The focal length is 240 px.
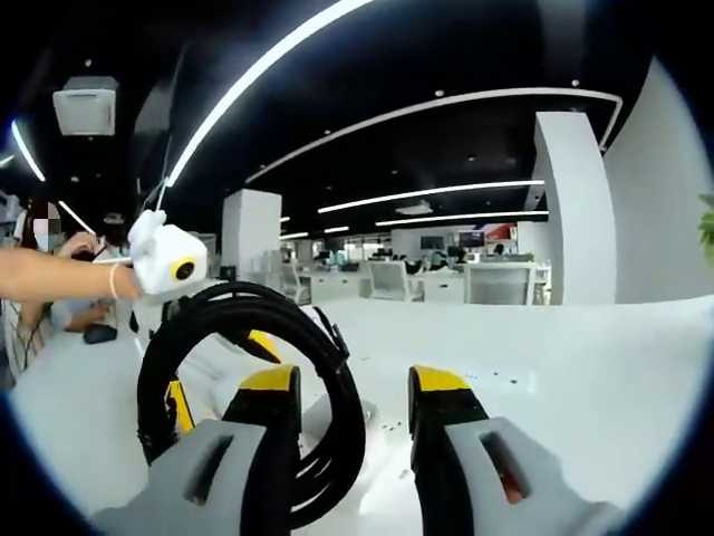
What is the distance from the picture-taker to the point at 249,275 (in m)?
4.422

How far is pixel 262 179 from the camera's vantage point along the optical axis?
4.334m

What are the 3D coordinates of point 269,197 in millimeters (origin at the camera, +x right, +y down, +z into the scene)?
(-1943, -1583, 4912)

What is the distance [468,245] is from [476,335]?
185.20 inches

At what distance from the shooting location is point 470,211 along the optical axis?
4.806m

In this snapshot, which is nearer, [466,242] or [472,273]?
[472,273]

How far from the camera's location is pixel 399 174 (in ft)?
13.564

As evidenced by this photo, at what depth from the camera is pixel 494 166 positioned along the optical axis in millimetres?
3291

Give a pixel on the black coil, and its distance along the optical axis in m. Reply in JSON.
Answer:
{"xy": [349, 414], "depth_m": 0.085}

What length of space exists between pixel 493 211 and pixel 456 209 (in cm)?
89.2

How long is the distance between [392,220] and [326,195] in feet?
5.182

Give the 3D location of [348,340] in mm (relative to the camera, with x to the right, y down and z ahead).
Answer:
(-14, 147, 462)

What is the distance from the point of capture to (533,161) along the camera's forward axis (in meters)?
2.744

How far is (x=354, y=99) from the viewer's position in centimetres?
219.8

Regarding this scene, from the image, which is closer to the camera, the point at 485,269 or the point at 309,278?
the point at 485,269

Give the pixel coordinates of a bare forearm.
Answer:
(56, 275)

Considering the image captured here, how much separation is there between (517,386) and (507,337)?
0.209 meters

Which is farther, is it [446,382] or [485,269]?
[485,269]

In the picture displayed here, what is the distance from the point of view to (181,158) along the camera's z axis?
2.671 metres
